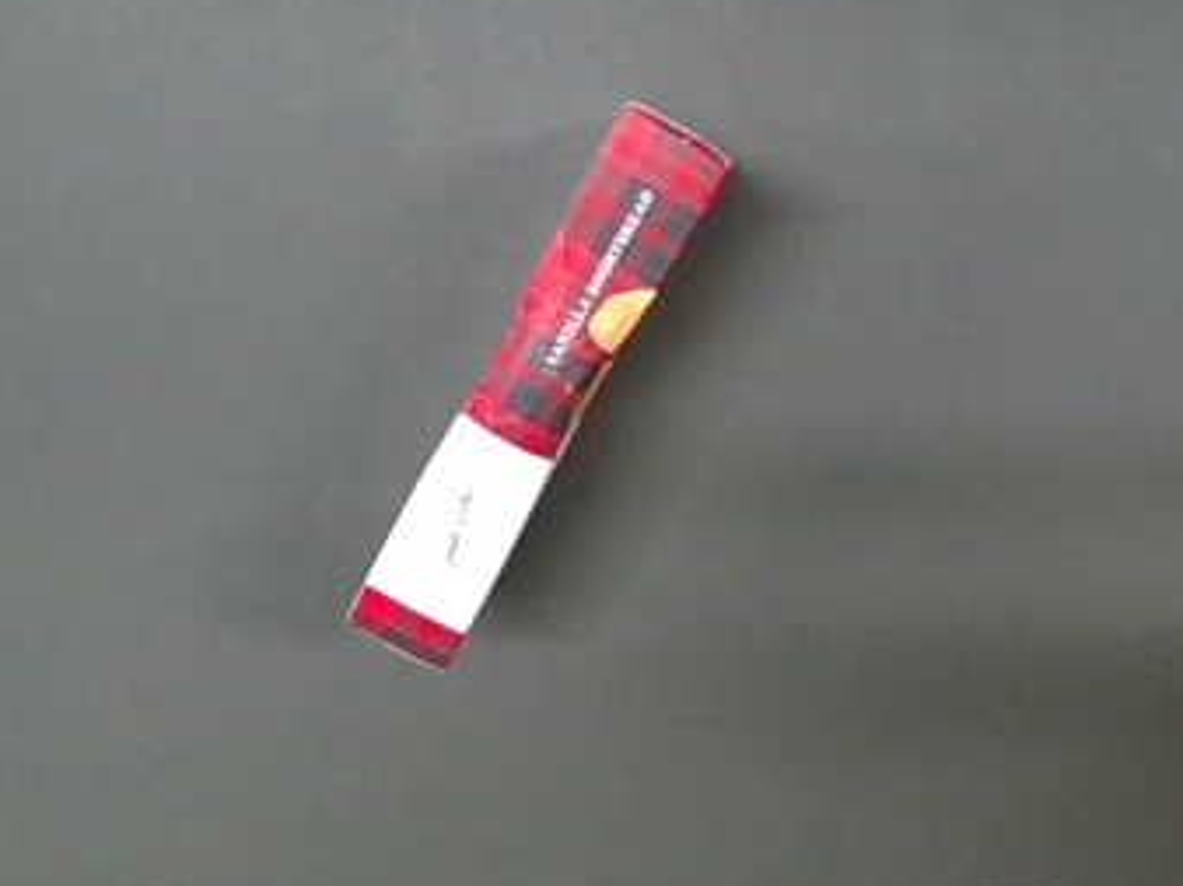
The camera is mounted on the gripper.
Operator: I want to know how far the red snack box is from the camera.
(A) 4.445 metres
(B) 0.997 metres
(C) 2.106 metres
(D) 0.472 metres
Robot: D
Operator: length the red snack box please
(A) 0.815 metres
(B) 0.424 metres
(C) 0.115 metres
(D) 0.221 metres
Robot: D
